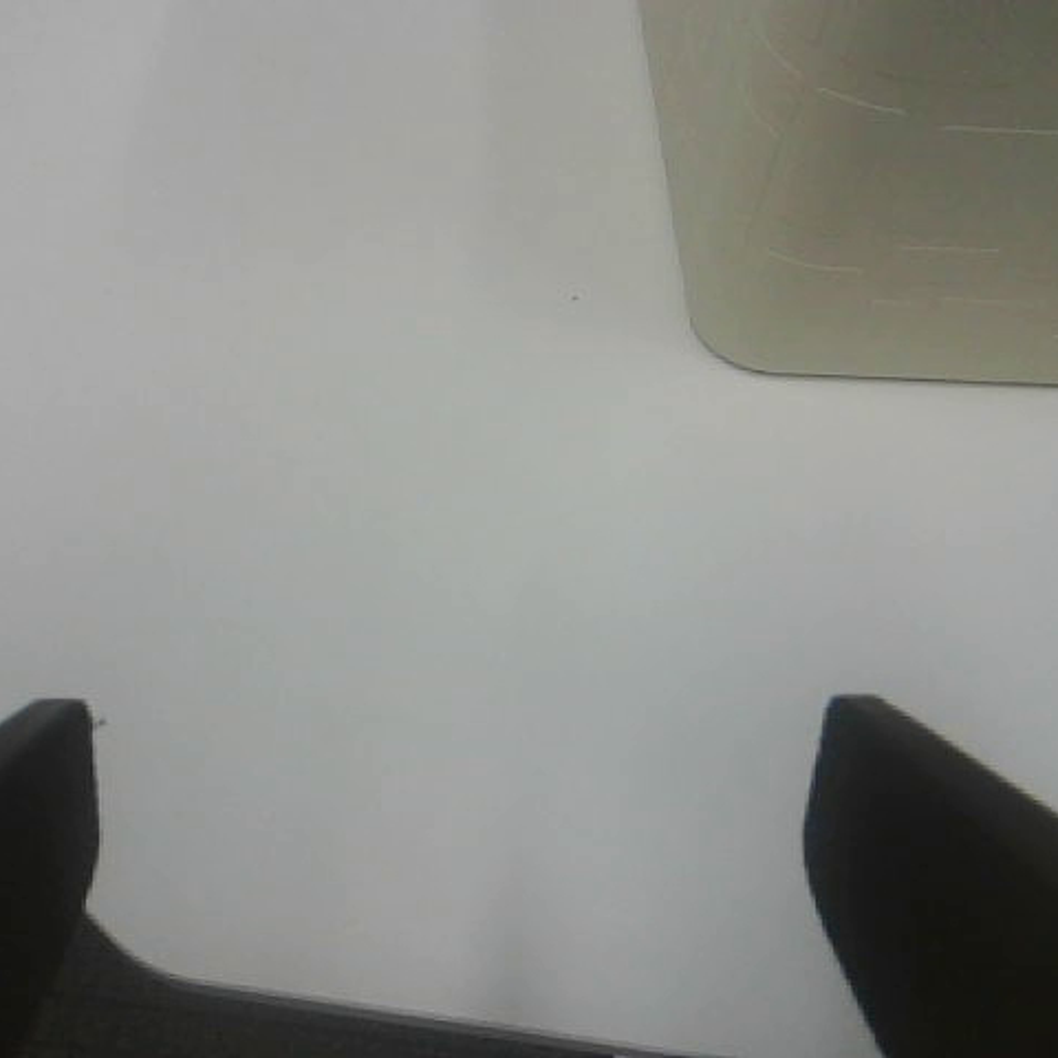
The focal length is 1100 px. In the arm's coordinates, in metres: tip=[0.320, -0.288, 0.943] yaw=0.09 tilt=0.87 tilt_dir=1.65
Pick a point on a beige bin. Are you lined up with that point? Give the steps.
Beige bin: pixel (915, 181)
Where the gripper would land, going straight down: (426, 973)
Offset right in the image: about 0.135 m
Offset up in the image: about 0.194 m
Image right, in the arm's axes = (cos(yaw), sin(yaw)) = (cos(0.09), sin(0.09)) = (0.996, 0.090)
Image up, in the arm's axes = (-sin(yaw), cos(yaw)) = (-0.090, 0.996)
Move = offset right * image right + offset up * image up = 0.135 * (0.996, 0.090) + 0.194 * (-0.090, 0.996) = (0.117, 0.205) m
Goal = tip + move = (0.320, -0.288) + (0.117, 0.205) = (0.437, -0.083) m
Length of the move = sqrt(0.117^2 + 0.205^2) = 0.236 m
Lined up (within 0.02 m)? 0.236 >= 0.02, so no
